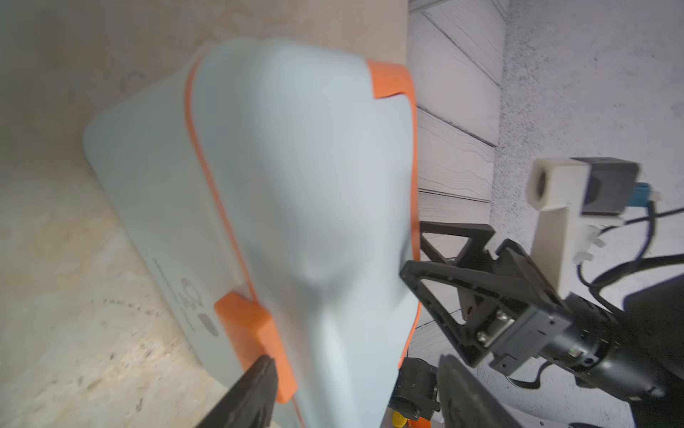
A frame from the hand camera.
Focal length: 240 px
[INFO] the spot at x=138, y=159 → the spot at x=405, y=148 length (millimeters): 137
[INFO] the spot at x=116, y=101 or the spot at x=592, y=51 farther away: spot at x=592, y=51
[INFO] the spot at x=490, y=210 range from camera (millimeters): 637
[INFO] Distance (the spot at x=116, y=101, the spot at x=300, y=277) (millimeters): 166
[INFO] far object the spot at x=405, y=148 vs the spot at x=138, y=159: spot at x=405, y=148
[INFO] depth of the spot at x=300, y=277 (millimeters): 91
[INFO] distance camera to the spot at x=94, y=28 (millimeters): 139
